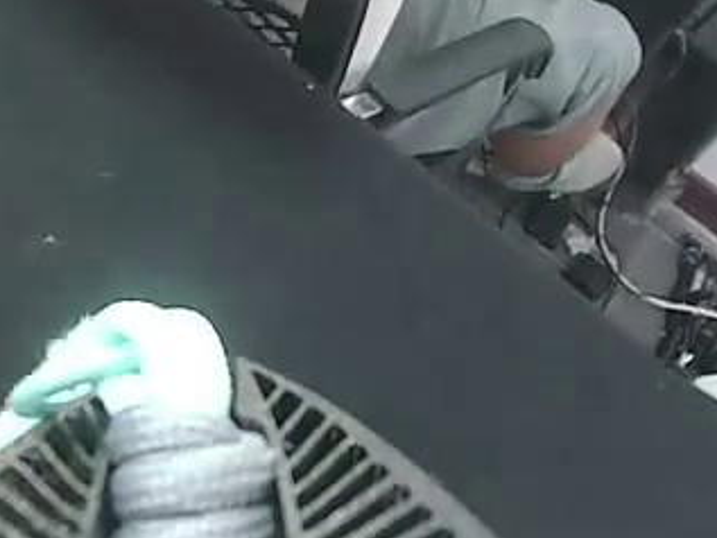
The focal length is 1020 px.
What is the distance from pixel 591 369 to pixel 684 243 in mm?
1406

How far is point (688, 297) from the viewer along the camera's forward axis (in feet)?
5.676

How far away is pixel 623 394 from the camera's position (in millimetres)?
516

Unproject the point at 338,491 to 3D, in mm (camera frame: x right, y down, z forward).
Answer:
(-2, 22, 105)

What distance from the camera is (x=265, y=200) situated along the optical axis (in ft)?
1.619

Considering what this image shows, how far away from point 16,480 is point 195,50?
0.451 m

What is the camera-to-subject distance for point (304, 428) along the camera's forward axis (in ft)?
0.386

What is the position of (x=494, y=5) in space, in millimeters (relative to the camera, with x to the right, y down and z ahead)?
(133, -259, 1010)

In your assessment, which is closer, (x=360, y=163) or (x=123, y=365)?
(x=123, y=365)

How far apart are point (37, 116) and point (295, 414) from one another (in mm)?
387

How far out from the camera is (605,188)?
1.836 m

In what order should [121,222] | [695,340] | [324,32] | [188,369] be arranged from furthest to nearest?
[695,340], [324,32], [121,222], [188,369]

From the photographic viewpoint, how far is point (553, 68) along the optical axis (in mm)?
1101

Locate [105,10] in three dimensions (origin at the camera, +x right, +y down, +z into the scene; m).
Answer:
(-0.132, -0.135, 0.522)

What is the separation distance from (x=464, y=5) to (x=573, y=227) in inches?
31.99

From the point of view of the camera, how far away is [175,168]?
481mm

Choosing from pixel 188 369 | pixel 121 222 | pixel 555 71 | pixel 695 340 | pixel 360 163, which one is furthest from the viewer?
pixel 695 340

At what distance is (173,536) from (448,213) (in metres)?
0.444

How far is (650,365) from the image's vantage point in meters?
0.535

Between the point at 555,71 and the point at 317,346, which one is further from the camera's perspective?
the point at 555,71

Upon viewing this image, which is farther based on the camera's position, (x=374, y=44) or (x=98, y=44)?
(x=374, y=44)

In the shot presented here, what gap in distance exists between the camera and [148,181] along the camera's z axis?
47.1 centimetres

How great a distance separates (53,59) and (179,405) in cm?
41.6
